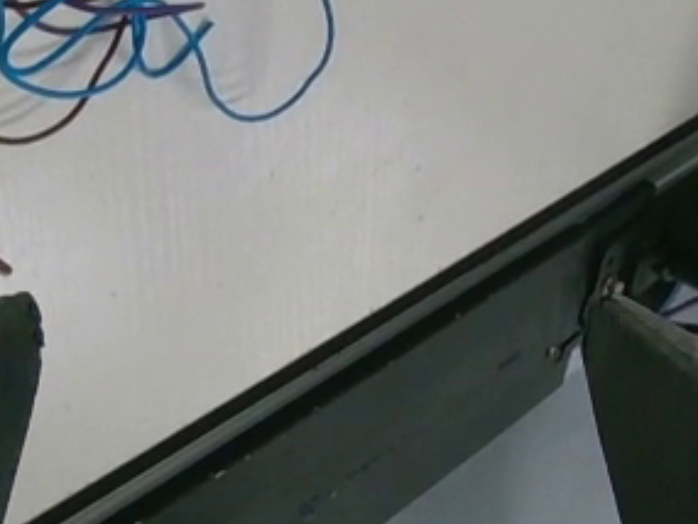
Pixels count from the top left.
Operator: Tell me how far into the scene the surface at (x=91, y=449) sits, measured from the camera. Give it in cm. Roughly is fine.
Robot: 34
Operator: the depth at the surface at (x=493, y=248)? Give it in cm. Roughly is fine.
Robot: 48
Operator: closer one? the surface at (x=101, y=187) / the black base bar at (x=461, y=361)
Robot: surface at (x=101, y=187)
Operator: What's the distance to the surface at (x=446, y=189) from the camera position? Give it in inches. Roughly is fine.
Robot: 17
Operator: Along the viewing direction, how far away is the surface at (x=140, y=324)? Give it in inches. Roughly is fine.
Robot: 13
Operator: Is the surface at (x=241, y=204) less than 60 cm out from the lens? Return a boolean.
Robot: True
